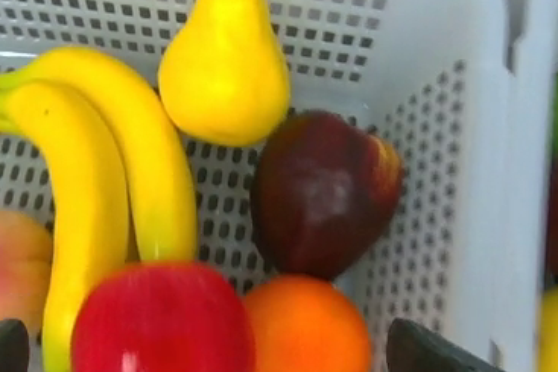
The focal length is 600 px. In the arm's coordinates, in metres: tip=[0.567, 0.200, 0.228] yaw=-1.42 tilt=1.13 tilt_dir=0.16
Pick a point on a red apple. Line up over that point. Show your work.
Red apple: at (161, 343)
Spot straight below the gripper: (215, 359)
Error right in the image ≈ -0.021 m
Error up in the image ≈ 0.006 m
Image right, in the arm's axes = (cos(yaw), sin(yaw)) = (cos(-1.42), sin(-1.42)) = (0.150, -0.989)
Image up, in the arm's axes = (-sin(yaw), cos(yaw)) = (0.989, 0.150)
Move = error right × image right + error up × image up = -0.021 × (0.150, -0.989) + 0.006 × (0.989, 0.150) = (0.003, 0.022) m
Goal = tip + move = (0.567, 0.200) + (0.003, 0.022) = (0.570, 0.222) m
Distance to move = √(0.003² + 0.022²) = 0.022 m
Lined up before moving (within 0.02 m)? 0.022 ≥ 0.02, so no
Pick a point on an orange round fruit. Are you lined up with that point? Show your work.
Orange round fruit: at (306, 349)
Spot straight below the gripper: (215, 359)
Error right in the image ≈ 0.041 m
Error up in the image ≈ 0.009 m
Image right, in the arm's axes = (cos(yaw), sin(yaw)) = (cos(-1.42), sin(-1.42)) = (0.150, -0.989)
Image up, in the arm's axes = (-sin(yaw), cos(yaw)) = (0.989, 0.150)
Move = error right × image right + error up × image up = 0.041 × (0.150, -0.989) + 0.009 × (0.989, 0.150) = (0.015, -0.039) m
Goal = tip + move = (0.567, 0.200) + (0.015, -0.039) = (0.582, 0.161) m
Distance to move = √(0.015² + (-0.039)²) = 0.042 m
Lined up (within 0.02 m)? 0.042 ≥ 0.02, so no
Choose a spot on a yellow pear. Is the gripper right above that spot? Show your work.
Yellow pear: at (222, 53)
Spot straight below the gripper: (215, 359)
Error right in the image ≈ 0.002 m
Error up in the image ≈ 0.147 m
Image right, in the arm's axes = (cos(yaw), sin(yaw)) = (cos(-1.42), sin(-1.42)) = (0.150, -0.989)
Image up, in the arm's axes = (-sin(yaw), cos(yaw)) = (0.989, 0.150)
Move = error right × image right + error up × image up = 0.002 × (0.150, -0.989) + 0.147 × (0.989, 0.150) = (0.146, 0.020) m
Goal = tip + move = (0.567, 0.200) + (0.146, 0.020) = (0.713, 0.220) m
Distance to move = √(0.146² + 0.020²) = 0.147 m
Lined up (within 0.02 m)? 0.147 ≥ 0.02, so no
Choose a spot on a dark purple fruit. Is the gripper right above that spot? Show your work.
Dark purple fruit: at (321, 192)
Spot straight below the gripper: (215, 359)
Error right in the image ≈ 0.049 m
Error up in the image ≈ 0.083 m
Image right, in the arm's axes = (cos(yaw), sin(yaw)) = (cos(-1.42), sin(-1.42)) = (0.150, -0.989)
Image up, in the arm's axes = (-sin(yaw), cos(yaw)) = (0.989, 0.150)
Move = error right × image right + error up × image up = 0.049 × (0.150, -0.989) + 0.083 × (0.989, 0.150) = (0.089, -0.036) m
Goal = tip + move = (0.567, 0.200) + (0.089, -0.036) = (0.656, 0.164) m
Distance to move = √(0.089² + (-0.036)²) = 0.096 m
Lined up (within 0.02 m)? 0.096 ≥ 0.02, so no
